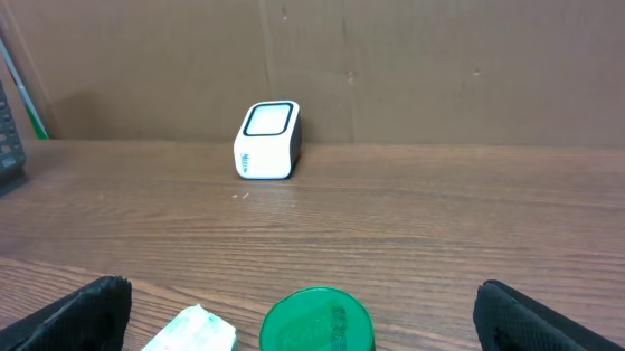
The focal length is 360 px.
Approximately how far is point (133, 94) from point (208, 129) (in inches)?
7.60

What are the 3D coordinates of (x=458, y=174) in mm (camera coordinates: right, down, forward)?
(205, -1, 513)

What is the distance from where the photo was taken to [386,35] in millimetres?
557

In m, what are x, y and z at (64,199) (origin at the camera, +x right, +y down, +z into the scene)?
(-0.411, 0.040, 0.587)

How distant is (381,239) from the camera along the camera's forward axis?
0.407m

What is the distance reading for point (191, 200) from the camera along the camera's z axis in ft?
1.752

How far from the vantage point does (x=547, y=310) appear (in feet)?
0.246

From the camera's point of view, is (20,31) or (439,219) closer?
(439,219)

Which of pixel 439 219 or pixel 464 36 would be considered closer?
pixel 439 219

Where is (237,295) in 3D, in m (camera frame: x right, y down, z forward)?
(-0.073, 0.117, 0.356)

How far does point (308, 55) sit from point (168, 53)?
0.961 feet

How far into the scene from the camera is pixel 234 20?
0.624m

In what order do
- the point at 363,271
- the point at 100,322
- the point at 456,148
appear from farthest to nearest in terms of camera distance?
the point at 456,148, the point at 363,271, the point at 100,322

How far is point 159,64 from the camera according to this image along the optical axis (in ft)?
2.353

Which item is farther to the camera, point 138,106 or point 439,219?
point 138,106

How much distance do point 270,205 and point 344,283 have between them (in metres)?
0.182

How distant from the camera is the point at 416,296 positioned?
33.2 centimetres

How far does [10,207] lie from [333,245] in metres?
0.553

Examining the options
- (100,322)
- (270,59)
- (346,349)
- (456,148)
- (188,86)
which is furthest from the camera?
(188,86)

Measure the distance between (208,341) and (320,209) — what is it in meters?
0.231

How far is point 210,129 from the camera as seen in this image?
2.467ft

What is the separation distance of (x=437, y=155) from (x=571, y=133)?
0.194m

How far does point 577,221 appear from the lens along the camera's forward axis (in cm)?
39.5
